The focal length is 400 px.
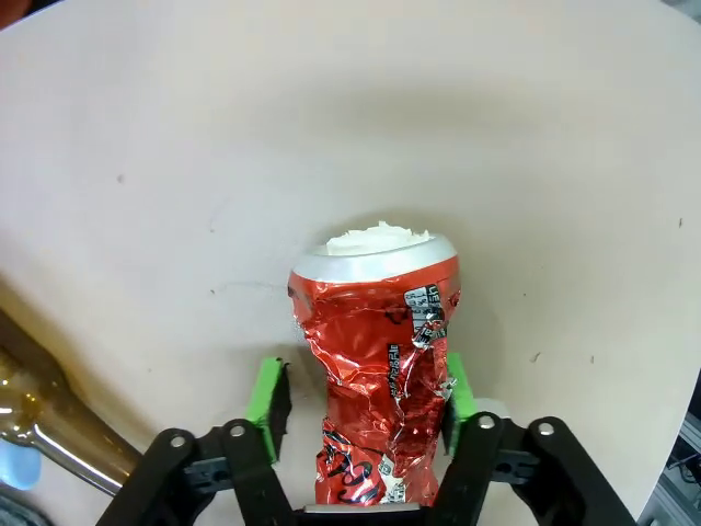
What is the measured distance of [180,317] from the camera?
0.16 m

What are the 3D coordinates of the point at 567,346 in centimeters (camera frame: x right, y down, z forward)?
(10.0, 3.5, 16.1)

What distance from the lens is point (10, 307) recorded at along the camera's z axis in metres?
0.16

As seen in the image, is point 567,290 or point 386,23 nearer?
point 386,23

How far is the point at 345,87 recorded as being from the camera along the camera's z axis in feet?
0.46

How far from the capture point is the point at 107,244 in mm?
153

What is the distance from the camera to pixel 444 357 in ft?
0.38

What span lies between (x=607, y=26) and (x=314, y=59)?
13.5 centimetres

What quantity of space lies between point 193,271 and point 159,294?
0.066 feet

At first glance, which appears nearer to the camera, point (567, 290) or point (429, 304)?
point (429, 304)

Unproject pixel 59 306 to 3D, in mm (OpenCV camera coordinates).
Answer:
(-145, 18, 159)

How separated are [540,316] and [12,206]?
26.2cm

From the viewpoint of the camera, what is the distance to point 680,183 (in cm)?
14.4

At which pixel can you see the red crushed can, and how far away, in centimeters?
(377,363), 11.5 centimeters

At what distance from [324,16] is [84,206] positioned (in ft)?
0.43

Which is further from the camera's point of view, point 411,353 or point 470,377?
point 470,377

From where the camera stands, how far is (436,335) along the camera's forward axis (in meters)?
0.11

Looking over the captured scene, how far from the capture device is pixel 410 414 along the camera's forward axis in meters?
0.12
